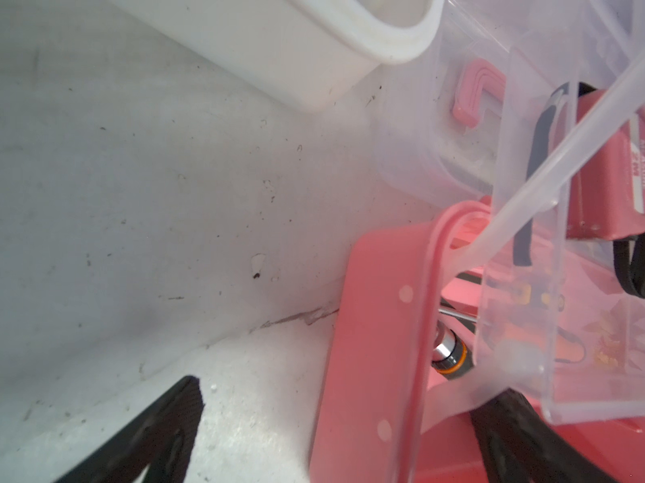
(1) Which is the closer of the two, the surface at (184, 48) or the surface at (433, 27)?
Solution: the surface at (433, 27)
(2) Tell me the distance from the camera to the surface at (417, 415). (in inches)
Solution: 3.8 inches
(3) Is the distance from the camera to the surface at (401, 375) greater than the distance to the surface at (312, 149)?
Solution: no
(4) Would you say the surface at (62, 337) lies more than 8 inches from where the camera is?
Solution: no
